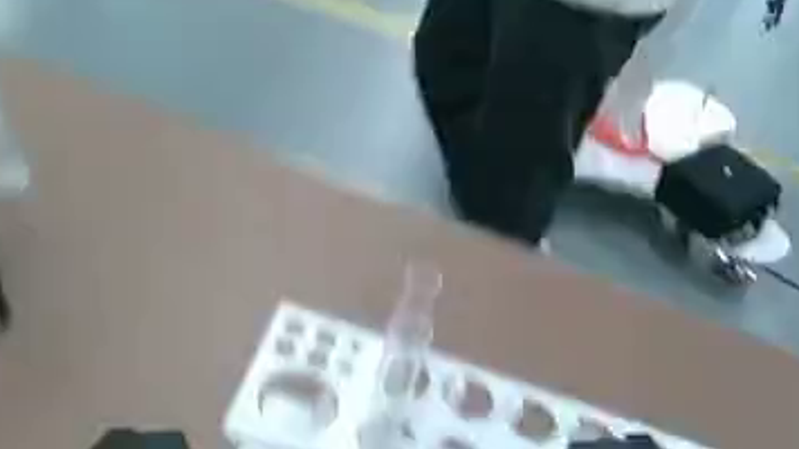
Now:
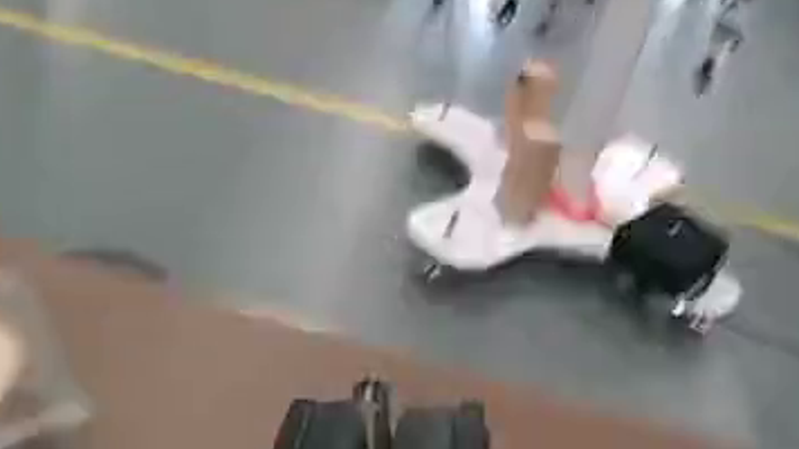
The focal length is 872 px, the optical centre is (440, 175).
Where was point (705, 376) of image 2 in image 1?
[748, 319]
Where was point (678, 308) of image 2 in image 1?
[725, 252]
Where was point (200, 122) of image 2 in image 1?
[241, 23]
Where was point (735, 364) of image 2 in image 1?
[779, 313]
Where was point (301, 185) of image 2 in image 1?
[340, 94]
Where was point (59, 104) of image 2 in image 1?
out of view
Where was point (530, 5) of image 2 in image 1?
out of view
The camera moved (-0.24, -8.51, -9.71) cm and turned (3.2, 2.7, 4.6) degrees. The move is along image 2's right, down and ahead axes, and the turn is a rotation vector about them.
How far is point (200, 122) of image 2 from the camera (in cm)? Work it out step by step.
In image 1: (241, 23)
Lens distortion: small
Without the rotation = (241, 23) rotated by (-3.2, -2.7, -4.6) degrees = (189, 89)
Parallax in y = 89 − 122 = -33 px
Pixels from centre = 89 − 175 = -86 px
Depth = (focal length × move down − pixels from centre × move ahead) / parallax = (872 × (-8.51) − (-86) × (-9.71)) / (-33) = (-7420.72 − 835.06) / (-33) = -8255.78 / (-33) = 250.2 cm
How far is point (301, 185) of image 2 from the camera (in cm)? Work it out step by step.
In image 1: (340, 94)
Lens distortion: small
Without the rotation = (340, 94) rotated by (-3.2, -2.7, -4.6) degrees = (294, 152)
Parallax in y = 152 − 185 = -33 px
Pixels from centre = 152 − 175 = -23 px
Depth = (focal length × move down − pixels from centre × move ahead) / parallax = (872 × (-8.51) − (-23) × (-9.71)) / (-33) = (-7420.72 − 223.33) / (-33) = -7644.05 / (-33) = 231.6 cm
